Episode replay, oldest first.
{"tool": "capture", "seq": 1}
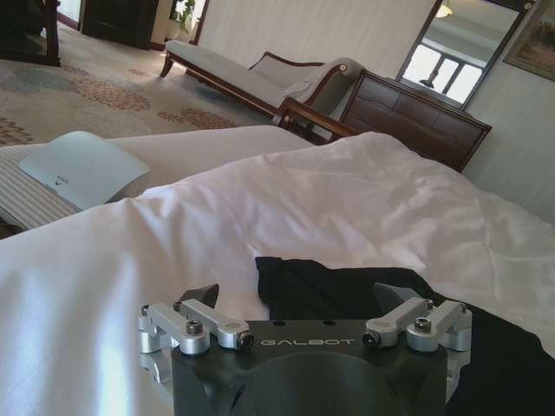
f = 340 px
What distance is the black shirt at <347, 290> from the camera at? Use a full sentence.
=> The camera is separated from the black shirt at <347, 290> by 1.3 feet.
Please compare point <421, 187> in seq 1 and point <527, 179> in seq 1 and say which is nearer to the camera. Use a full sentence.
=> Between point <421, 187> in seq 1 and point <527, 179> in seq 1, the one more in the foreground is point <421, 187> in seq 1.
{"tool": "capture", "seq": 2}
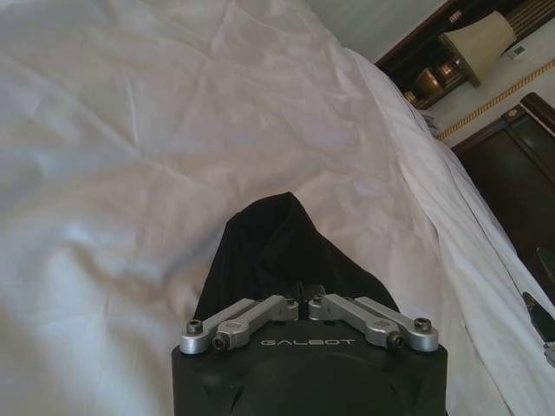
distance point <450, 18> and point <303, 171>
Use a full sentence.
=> The direct distance between point <450, 18> and point <303, 171> works out to 11.5 feet.
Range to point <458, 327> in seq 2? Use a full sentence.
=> The camera is separated from point <458, 327> in seq 2 by 1.9 feet.
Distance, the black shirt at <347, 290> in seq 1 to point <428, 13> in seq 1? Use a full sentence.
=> Taking depth into account, the black shirt at <347, 290> in seq 1 and point <428, 13> in seq 1 are 11.3 feet apart.
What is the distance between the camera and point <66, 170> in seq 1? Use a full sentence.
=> The estimated depth of point <66, 170> in seq 1 from the camera is 2.0 feet.
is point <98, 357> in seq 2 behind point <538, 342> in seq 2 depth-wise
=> No.
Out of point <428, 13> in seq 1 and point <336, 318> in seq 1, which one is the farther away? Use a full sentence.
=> Between point <428, 13> in seq 1 and point <336, 318> in seq 1, the greater distance from the camera belongs to point <428, 13> in seq 1.
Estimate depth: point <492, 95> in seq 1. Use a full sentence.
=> The z-distance from the camera to point <492, 95> in seq 1 is 9.8 feet.
